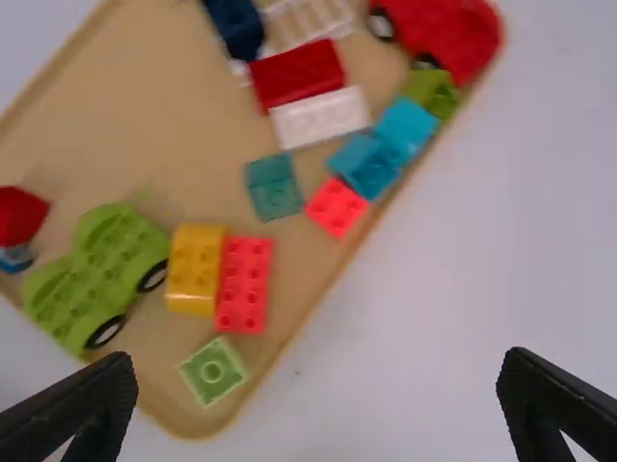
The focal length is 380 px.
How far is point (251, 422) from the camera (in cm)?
25.4
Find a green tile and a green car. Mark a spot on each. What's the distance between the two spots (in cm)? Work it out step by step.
Green tile: pixel (214, 372), depth ≈ 23.7 cm
Green car: pixel (96, 278), depth ≈ 24.2 cm
Offset across the image ≈ 9.7 cm
Depth offset = 24.2 - 23.7 = 0.5 cm
Straight-line distance = sqrt(offset across the image^2 + depth offset^2) = sqrt(9.7^2 + 0.5^2) = 9.7 cm
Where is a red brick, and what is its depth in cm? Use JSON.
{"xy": [244, 289], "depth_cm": 25.4}
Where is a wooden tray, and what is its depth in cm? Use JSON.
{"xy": [183, 106], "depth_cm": 28.2}
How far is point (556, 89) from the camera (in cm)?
28.0
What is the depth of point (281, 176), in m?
0.254
